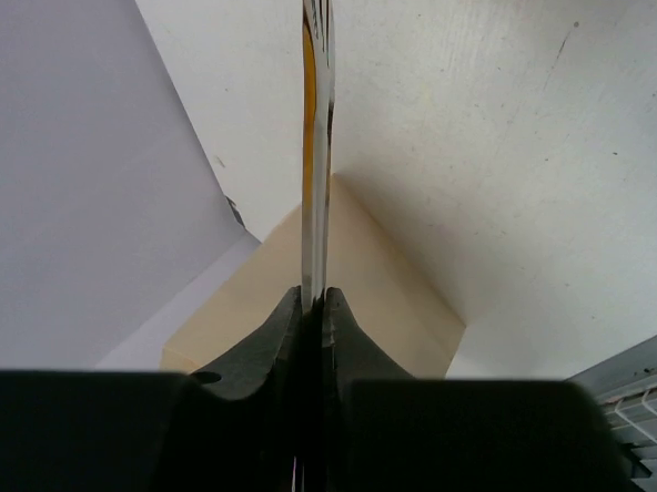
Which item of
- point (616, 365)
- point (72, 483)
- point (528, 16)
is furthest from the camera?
point (616, 365)

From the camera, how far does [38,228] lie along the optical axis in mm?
691

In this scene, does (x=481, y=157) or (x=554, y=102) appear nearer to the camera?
(x=554, y=102)

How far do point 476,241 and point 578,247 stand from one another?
0.329 feet

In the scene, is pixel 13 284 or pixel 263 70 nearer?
pixel 263 70

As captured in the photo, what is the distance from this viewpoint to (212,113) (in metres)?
0.678

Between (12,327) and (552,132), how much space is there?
0.877 metres

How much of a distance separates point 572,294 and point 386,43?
251mm

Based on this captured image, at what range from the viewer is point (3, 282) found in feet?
2.292

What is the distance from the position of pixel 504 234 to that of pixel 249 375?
1.101ft

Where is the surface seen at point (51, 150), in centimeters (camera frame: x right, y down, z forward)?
(-40.3, -14.0, 63.4)

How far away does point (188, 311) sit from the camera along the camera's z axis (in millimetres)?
1047

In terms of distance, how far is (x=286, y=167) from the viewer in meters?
0.613

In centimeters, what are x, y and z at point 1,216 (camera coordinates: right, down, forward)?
(-47.6, -4.3, 63.4)

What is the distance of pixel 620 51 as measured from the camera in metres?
0.207

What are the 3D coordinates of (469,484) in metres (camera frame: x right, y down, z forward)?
(0.011, 0.019, 0.033)

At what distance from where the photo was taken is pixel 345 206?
51.1 centimetres

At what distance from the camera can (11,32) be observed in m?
0.517

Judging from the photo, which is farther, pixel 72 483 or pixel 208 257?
pixel 208 257

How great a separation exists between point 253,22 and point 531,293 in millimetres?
370

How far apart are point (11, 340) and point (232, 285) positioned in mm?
664

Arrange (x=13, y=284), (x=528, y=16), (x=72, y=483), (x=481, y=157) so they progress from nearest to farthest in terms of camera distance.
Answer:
(x=72, y=483), (x=528, y=16), (x=481, y=157), (x=13, y=284)

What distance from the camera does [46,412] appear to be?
1.31 inches
